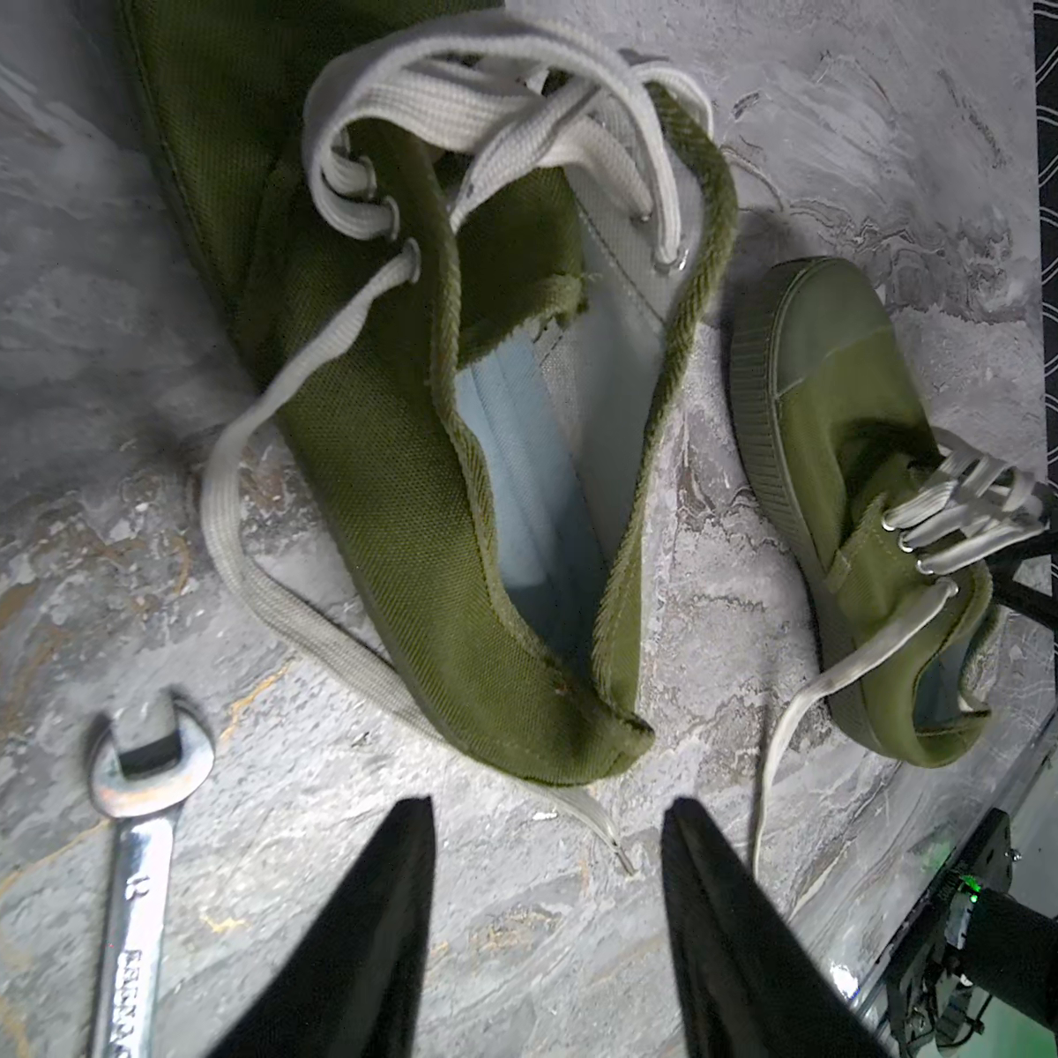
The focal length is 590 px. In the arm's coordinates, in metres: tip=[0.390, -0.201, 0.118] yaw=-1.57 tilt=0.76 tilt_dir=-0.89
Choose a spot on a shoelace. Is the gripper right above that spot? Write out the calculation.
Shoelace: pixel (480, 112)
Going straight down, the gripper lands at: (351, 676)
Error right in the picture ≈ 0.001 m
Error up in the picture ≈ 0.120 m
Picture right, in the arm's axes = (cos(yaw), sin(yaw)) = (cos(-1.57), sin(-1.57)) = (0.001, -1.000)
Picture up, in the arm's axes = (-sin(yaw), cos(yaw)) = (1.000, 0.001)
Move = error right · picture right + error up · picture up = 0.001 · (0.001, -1.000) + 0.120 · (1.000, 0.001) = (0.120, -0.001) m
Target = tip + move = (0.390, -0.201) + (0.120, -0.001) = (0.510, -0.202) m
Length of the move = √(0.120² + (-0.001)²) = 0.120 m
Lined up (within 0.02 m)? 0.120 ≥ 0.02, so no
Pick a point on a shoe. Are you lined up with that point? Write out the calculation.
Shoe: pixel (891, 512)
Going straight down, the gripper lands at: (351, 676)
Error right in the picture ≈ 0.242 m
Error up in the picture ≈ 0.040 m
Picture right, in the arm's axes = (cos(yaw), sin(yaw)) = (cos(-1.57), sin(-1.57)) = (0.001, -1.000)
Picture up, in the arm's axes = (-sin(yaw), cos(yaw)) = (1.000, 0.001)
Move = error right · picture right + error up · picture up = 0.242 · (0.001, -1.000) + 0.040 · (1.000, 0.001) = (0.040, -0.242) m
Target = tip + move = (0.390, -0.201) + (0.040, -0.242) = (0.430, -0.443) m
Length of the move = √(0.040² + (-0.242)²) = 0.245 m
Lined up (within 0.02 m)? 0.245 ≥ 0.02, so no
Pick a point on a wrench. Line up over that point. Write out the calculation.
Wrench: pixel (138, 799)
Going straight down, the gripper lands at: (351, 676)
Error right in the picture ≈ -0.053 m
Error up in the picture ≈ -0.019 m
Picture right, in the arm's axes = (cos(yaw), sin(yaw)) = (cos(-1.57), sin(-1.57)) = (0.001, -1.000)
Picture up, in the arm's axes = (-sin(yaw), cos(yaw)) = (1.000, 0.001)
Move = error right · picture right + error up · picture up = -0.053 · (0.001, -1.000) + (-0.019) · (1.000, 0.001) = (-0.019, 0.053) m
Target = tip + move = (0.390, -0.201) + (-0.019, 0.053) = (0.371, -0.148) m
Length of the move = √((-0.019)² + 0.053²) = 0.056 m
Lined up before moving (within 0.02 m)? 0.056 ≥ 0.02, so no
